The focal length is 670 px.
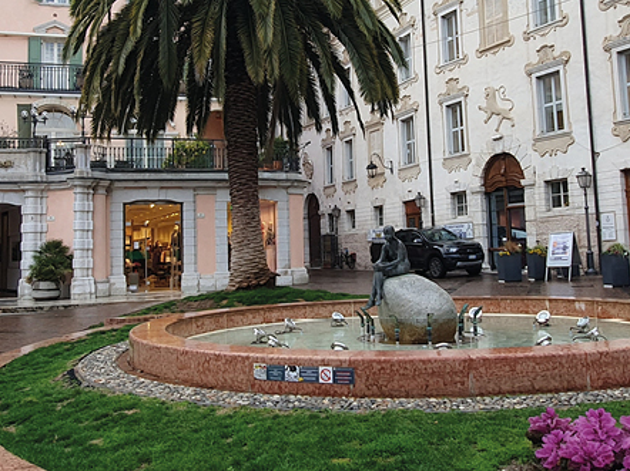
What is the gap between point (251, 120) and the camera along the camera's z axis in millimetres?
15771

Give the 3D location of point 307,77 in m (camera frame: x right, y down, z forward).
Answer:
(-0.17, -3.63, 15.11)

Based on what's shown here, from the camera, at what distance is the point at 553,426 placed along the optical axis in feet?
13.1

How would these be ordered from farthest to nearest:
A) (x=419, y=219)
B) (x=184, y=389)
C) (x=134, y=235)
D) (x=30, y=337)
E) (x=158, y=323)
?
(x=419, y=219) → (x=134, y=235) → (x=30, y=337) → (x=158, y=323) → (x=184, y=389)

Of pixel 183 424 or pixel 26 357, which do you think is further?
pixel 26 357

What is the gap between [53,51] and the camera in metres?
32.1

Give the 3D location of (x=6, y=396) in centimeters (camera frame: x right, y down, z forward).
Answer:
(-321, 166, 722)

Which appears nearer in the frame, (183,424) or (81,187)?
(183,424)

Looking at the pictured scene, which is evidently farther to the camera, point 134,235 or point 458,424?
point 134,235

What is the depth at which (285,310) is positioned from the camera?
11786 millimetres

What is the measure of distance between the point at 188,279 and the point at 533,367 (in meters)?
20.2

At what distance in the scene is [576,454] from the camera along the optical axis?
11.9 ft

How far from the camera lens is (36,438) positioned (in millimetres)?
5457

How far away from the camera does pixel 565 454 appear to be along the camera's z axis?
12.1 ft

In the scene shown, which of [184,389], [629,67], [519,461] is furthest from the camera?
[629,67]

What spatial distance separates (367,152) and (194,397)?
31.3 meters

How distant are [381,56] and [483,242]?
1463cm

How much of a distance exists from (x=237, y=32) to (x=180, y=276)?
44.1 ft

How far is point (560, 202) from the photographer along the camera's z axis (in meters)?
24.9

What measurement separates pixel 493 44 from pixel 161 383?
2408 cm

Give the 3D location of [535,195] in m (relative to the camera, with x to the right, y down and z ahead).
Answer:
(8.52, -1.56, 25.65)

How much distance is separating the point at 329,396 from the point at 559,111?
21679 mm

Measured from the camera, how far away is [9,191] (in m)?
23.6
